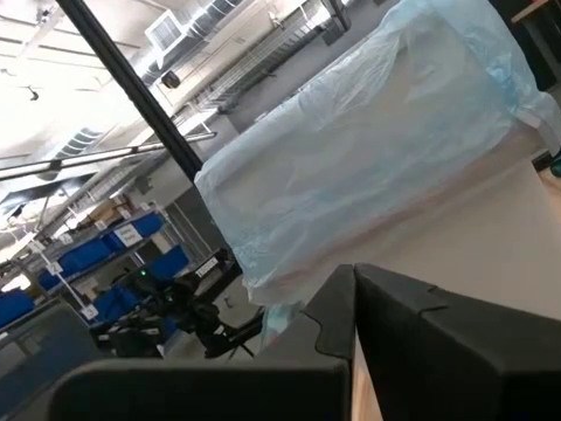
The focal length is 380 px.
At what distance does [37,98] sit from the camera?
12.306 ft

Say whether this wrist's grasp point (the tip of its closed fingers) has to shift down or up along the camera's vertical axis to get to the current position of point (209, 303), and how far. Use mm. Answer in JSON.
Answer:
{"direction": "down", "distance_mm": 207}

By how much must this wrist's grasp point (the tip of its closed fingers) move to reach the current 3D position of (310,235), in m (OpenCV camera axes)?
(-0.006, -0.007, 0.081)

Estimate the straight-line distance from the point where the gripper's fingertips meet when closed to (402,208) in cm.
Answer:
8.1

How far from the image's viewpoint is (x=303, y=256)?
19.2 centimetres

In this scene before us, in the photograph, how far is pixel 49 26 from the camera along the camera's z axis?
310.9cm

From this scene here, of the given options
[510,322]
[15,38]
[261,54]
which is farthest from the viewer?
[261,54]

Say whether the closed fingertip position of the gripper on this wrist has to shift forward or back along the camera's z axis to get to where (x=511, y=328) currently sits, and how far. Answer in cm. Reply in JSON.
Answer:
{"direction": "back", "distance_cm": 5.5}

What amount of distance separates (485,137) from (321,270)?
4.00 inches

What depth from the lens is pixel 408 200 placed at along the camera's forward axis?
0.17 meters

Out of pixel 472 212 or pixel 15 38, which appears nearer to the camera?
pixel 472 212

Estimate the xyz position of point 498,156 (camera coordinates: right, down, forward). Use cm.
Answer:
(10.2, -2.6, 16.8)

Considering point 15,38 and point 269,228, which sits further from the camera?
point 15,38

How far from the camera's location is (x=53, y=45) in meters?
3.44

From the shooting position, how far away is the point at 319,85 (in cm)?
18.2

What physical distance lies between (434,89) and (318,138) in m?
0.06

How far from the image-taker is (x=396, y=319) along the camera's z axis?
0.07 m

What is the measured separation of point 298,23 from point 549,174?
15.493 feet

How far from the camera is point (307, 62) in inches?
193.67

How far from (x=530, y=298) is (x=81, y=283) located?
13.417 ft

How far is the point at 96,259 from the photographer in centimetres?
370.2

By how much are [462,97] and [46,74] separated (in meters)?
4.21

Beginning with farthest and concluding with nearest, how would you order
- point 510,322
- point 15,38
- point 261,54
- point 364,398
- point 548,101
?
point 261,54 > point 15,38 > point 364,398 > point 548,101 > point 510,322

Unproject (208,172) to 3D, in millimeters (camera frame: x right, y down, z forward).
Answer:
(-37, -20, 203)

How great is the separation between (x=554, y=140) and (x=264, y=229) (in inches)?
5.75

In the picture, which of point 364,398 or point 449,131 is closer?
point 449,131

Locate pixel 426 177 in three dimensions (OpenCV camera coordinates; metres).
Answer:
(0.068, -0.016, 0.171)
